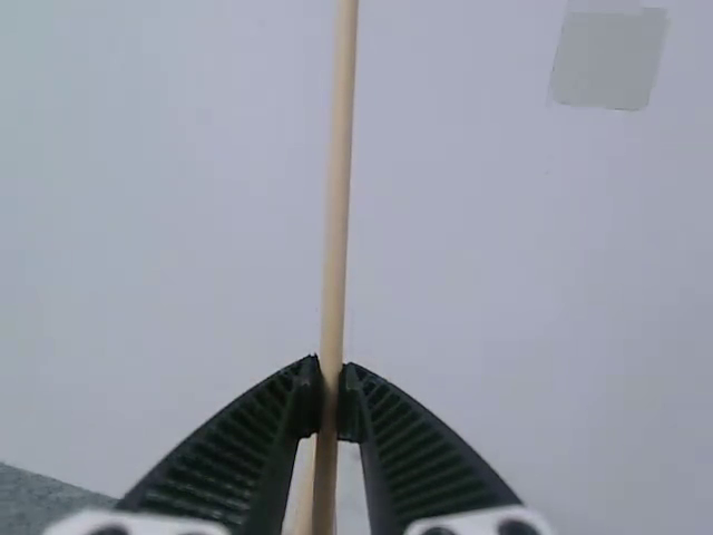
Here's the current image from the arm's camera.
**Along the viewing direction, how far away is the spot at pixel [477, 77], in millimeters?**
about 281 millimeters

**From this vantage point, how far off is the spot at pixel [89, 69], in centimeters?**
about 35 centimeters

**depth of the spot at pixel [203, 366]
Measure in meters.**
about 0.39 meters

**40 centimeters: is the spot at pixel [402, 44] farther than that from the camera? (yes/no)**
no

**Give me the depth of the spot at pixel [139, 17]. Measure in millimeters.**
about 330 millimeters

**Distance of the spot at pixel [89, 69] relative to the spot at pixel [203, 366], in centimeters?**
about 23 centimeters

